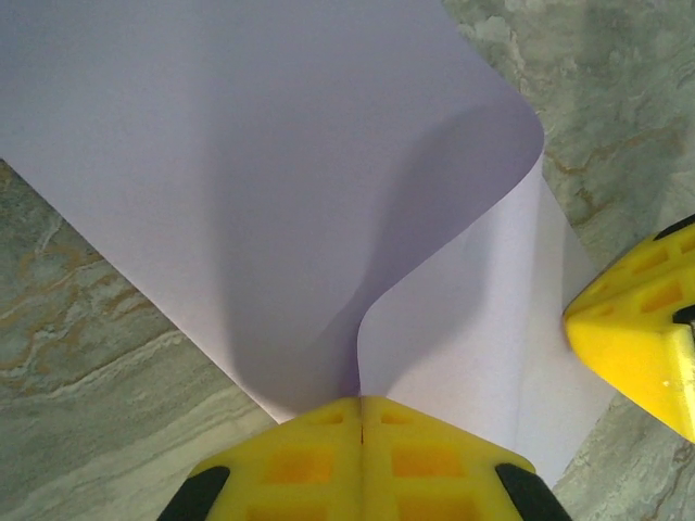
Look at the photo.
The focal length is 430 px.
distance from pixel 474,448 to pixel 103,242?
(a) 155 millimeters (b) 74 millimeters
(b)
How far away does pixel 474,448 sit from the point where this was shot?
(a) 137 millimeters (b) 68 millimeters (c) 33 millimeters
(b)
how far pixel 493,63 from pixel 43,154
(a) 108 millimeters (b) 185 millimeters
(a)
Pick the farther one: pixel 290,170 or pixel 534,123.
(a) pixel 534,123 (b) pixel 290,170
(a)
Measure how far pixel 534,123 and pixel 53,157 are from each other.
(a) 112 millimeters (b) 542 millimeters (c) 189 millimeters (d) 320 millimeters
(a)
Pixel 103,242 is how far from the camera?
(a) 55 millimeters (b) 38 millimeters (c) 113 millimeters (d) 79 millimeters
(d)
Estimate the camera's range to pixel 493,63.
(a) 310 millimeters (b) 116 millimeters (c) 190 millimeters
(b)
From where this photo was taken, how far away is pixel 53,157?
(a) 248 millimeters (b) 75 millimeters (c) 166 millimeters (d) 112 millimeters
(b)
